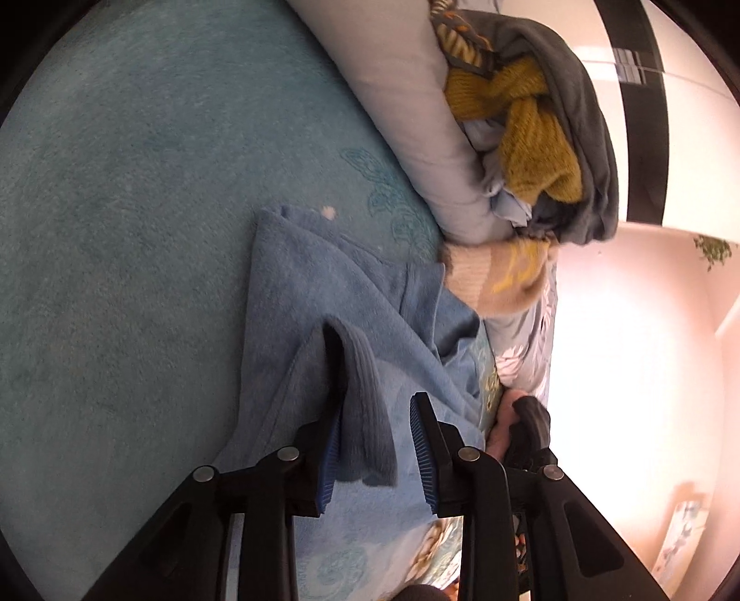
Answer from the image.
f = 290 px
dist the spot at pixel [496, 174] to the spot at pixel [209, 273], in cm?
about 22.7 cm
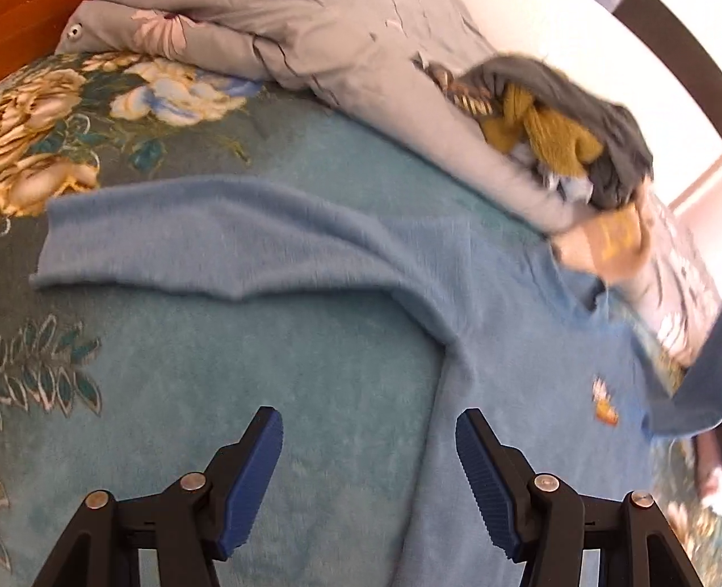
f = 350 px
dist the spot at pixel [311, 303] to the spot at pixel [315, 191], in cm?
about 11.4 cm
